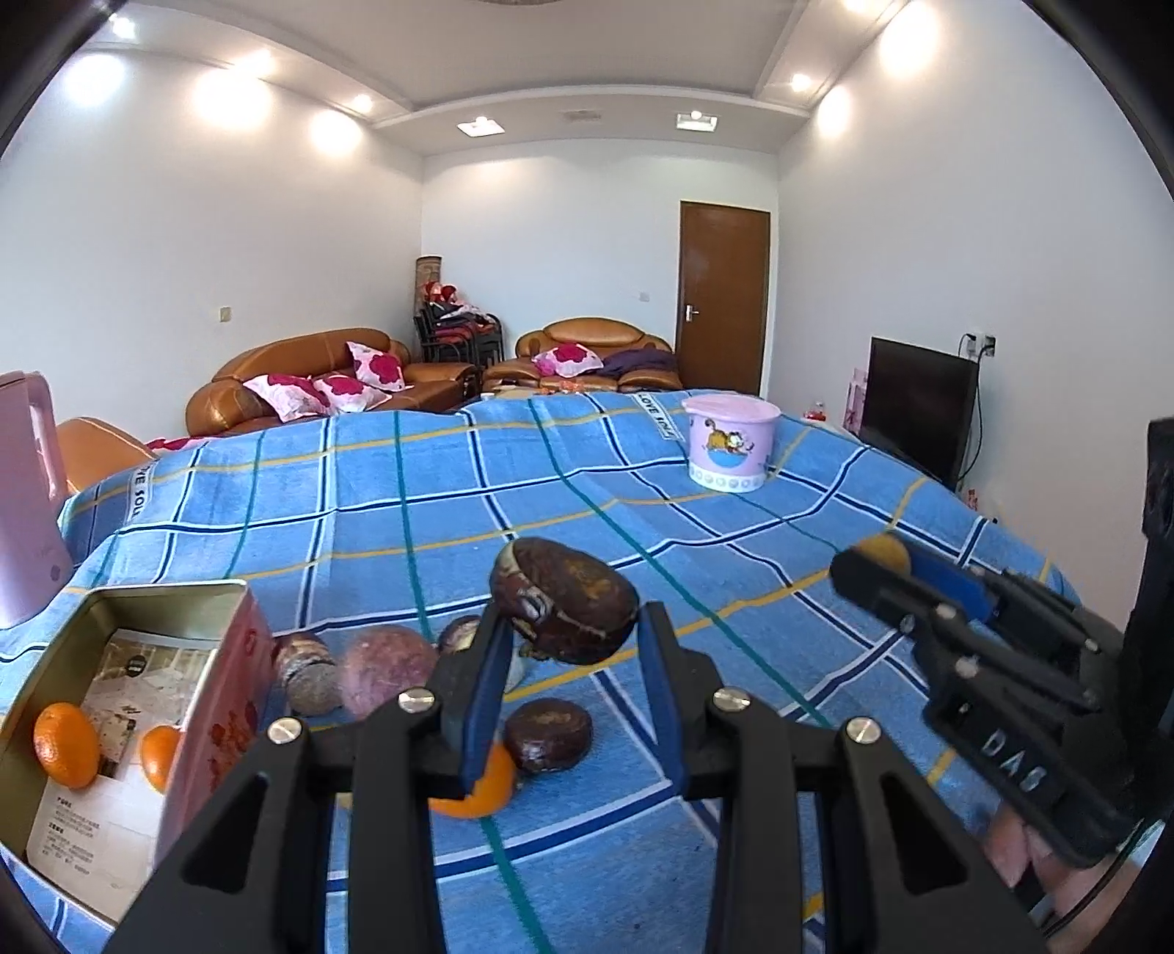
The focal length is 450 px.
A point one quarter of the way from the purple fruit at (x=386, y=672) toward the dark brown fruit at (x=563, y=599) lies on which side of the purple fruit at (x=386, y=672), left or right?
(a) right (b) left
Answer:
(a) right
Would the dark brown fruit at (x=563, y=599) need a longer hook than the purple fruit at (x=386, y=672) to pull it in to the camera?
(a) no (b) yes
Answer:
(a) no
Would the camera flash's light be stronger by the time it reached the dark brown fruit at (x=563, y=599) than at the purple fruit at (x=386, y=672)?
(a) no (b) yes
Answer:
(b) yes
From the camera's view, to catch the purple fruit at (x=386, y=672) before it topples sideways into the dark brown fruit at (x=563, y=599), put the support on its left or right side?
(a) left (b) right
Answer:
(b) right
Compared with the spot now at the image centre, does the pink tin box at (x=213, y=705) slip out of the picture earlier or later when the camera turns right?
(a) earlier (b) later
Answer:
(a) earlier
